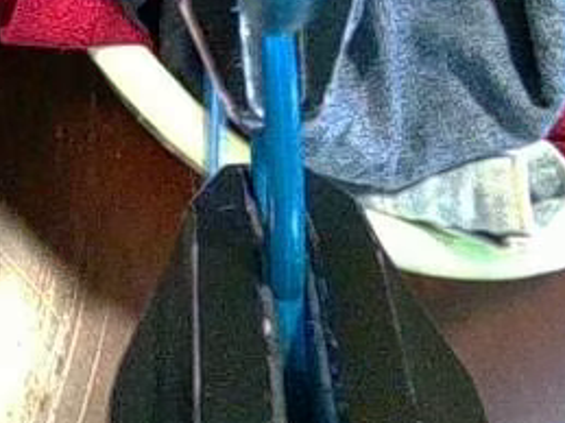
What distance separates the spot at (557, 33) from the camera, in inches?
It's about 8.6 inches away.

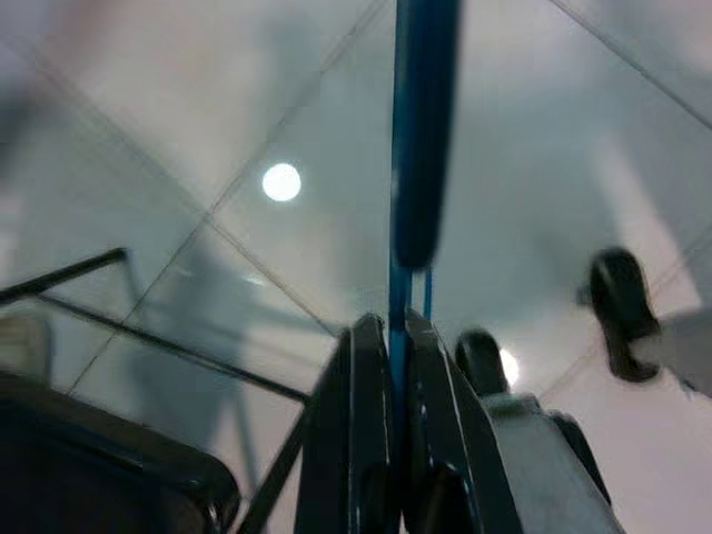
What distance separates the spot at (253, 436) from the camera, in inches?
It's about 30.1 inches away.

